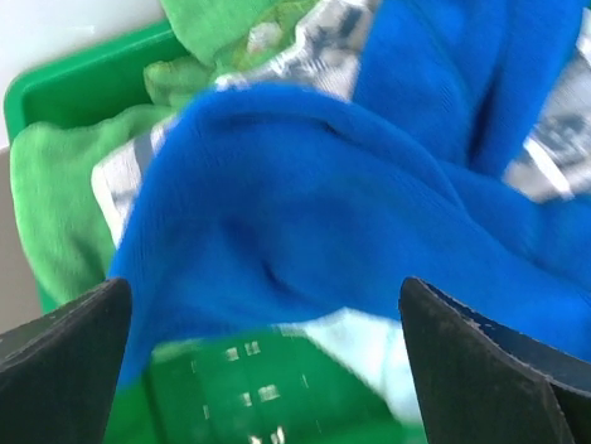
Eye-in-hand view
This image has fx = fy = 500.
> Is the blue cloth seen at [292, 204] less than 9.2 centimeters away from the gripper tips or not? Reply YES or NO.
YES
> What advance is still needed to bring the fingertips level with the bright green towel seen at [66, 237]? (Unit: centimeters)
6.2
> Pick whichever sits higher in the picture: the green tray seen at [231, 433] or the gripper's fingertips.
the gripper's fingertips
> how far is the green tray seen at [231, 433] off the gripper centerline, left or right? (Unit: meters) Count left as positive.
0.021
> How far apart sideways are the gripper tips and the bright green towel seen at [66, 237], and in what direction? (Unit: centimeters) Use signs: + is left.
9.4
